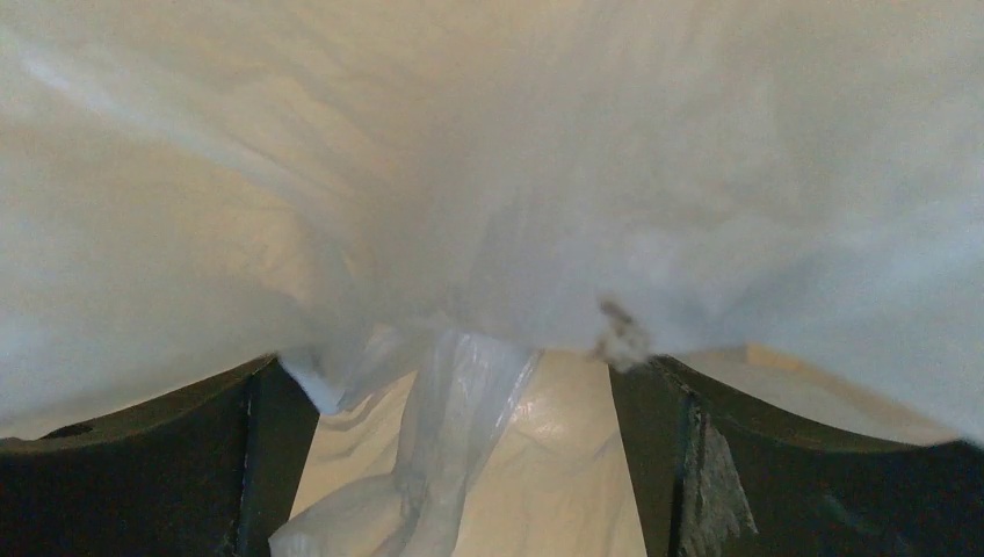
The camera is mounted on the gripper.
Quick sanity check: is the bag at (463, 395) closer than 1.1 centimeters to the end effector tips? No
